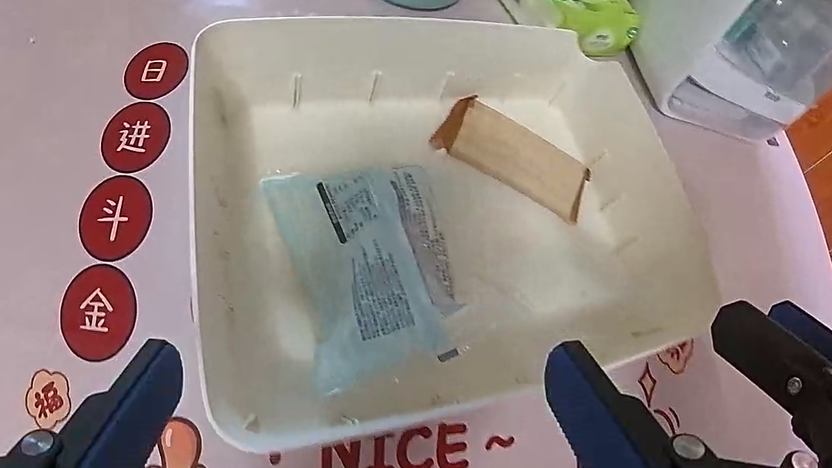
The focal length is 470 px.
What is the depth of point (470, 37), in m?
0.32
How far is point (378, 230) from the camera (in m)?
0.27
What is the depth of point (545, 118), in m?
0.39
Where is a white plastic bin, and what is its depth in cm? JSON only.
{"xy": [332, 93], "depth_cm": 34.3}
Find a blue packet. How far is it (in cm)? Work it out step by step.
Position in the image: (342, 224)
Endpoints: (302, 285), (444, 245)
Size in pixels = √((444 − 302)² + (285 − 245)²) = 148 px
True size ≈ 8.9 cm
Depth = focal length × true size ÷ size in pixels = 470 × 8.9 ÷ 148 = 28.3 cm
